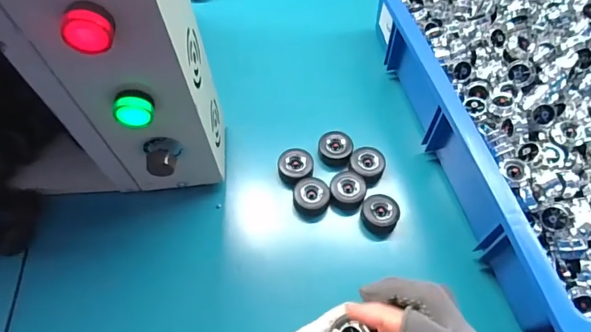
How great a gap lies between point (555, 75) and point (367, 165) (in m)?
0.195

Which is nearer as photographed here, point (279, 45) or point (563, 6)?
point (563, 6)

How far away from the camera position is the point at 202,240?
0.522 m

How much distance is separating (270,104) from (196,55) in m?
0.432

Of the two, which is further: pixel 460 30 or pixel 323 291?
pixel 323 291

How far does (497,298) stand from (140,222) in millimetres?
377

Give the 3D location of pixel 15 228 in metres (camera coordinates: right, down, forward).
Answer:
(-0.275, 0.061, 0.418)

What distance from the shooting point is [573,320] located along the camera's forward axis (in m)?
0.296

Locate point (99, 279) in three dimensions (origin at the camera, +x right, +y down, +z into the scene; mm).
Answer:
(-206, 119, 446)

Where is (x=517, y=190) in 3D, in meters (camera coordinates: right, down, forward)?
(0.187, 0.020, 0.357)

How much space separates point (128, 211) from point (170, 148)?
131mm

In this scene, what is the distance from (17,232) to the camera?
0.419 m

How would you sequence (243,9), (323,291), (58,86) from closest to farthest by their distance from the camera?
(58,86) < (323,291) < (243,9)

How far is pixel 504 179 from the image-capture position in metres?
0.356

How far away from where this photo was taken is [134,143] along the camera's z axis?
0.370 m

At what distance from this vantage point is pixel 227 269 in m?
0.536

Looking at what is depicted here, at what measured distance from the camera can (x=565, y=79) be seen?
1.294 ft

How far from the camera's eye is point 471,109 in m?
0.403

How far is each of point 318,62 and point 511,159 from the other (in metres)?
0.495

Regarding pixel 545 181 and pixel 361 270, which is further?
pixel 361 270

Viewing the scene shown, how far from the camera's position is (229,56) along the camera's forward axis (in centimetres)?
76.2

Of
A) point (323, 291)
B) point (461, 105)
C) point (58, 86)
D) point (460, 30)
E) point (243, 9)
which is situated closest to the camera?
point (58, 86)

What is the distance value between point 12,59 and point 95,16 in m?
0.081
